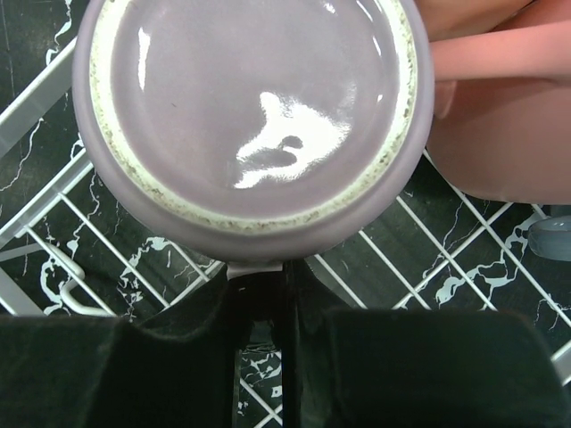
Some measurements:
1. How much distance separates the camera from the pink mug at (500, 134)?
0.125 m
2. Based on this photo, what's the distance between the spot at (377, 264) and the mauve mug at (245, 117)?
0.175 m
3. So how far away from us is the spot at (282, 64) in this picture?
0.082 m
